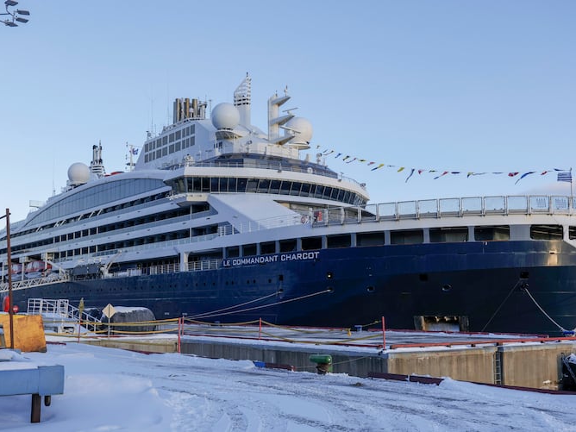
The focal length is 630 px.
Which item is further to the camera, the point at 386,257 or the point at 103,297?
the point at 103,297

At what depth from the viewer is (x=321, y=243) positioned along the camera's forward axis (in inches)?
1159

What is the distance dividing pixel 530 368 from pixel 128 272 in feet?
98.4

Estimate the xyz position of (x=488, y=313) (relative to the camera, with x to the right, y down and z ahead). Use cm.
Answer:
(801, 389, 2534)

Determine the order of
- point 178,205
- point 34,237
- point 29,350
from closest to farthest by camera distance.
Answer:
point 29,350 → point 178,205 → point 34,237

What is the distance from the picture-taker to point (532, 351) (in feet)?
64.4

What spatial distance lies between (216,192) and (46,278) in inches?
871

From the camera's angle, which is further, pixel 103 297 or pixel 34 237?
pixel 34 237

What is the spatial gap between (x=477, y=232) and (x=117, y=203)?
103 ft

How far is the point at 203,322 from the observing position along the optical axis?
33338 millimetres

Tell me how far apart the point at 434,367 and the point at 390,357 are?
1.62 metres

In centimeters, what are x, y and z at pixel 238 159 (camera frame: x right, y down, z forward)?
(-312, -353, 3993)

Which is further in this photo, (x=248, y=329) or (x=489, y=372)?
(x=248, y=329)

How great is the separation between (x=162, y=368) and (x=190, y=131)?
33938 mm

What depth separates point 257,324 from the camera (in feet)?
101

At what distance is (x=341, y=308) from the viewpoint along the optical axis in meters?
27.9

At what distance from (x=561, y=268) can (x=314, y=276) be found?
33.5ft

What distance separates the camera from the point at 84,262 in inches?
2008

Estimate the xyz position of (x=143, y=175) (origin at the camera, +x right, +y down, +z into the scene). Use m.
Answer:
(-10.63, -2.98, 46.64)

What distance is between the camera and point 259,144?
140 ft

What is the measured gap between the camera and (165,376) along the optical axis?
552 inches

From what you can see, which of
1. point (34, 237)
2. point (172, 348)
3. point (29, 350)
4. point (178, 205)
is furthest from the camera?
point (34, 237)

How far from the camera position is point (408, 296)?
26257 millimetres
